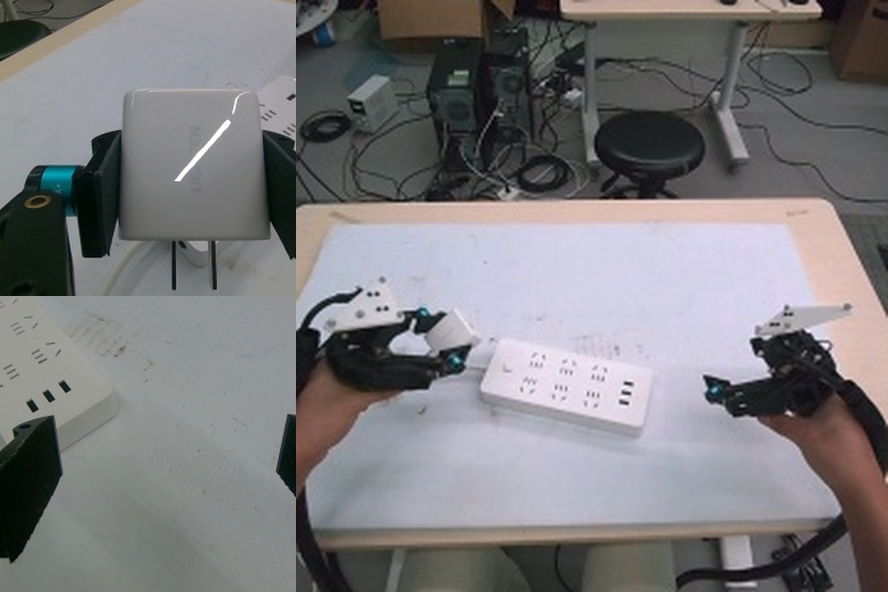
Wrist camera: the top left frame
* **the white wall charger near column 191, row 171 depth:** 9cm
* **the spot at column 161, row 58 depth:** 40cm
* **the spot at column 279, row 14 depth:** 46cm
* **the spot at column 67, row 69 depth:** 39cm
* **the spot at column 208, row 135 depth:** 9cm
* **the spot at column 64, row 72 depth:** 39cm
